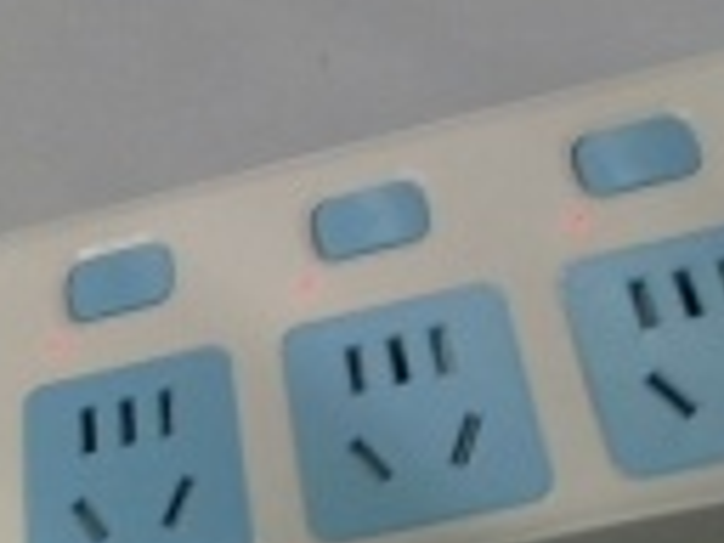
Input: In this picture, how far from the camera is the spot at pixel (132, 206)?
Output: Somewhere near 207 millimetres.
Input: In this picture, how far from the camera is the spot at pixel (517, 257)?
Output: Somewhere near 189 millimetres.
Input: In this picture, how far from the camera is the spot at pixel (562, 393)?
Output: Somewhere near 178 millimetres.
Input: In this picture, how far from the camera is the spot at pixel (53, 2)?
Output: Somewhere near 273 millimetres.
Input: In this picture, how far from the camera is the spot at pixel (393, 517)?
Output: Somewhere near 173 millimetres.
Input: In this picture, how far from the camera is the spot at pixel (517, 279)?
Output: Somewhere near 187 millimetres.
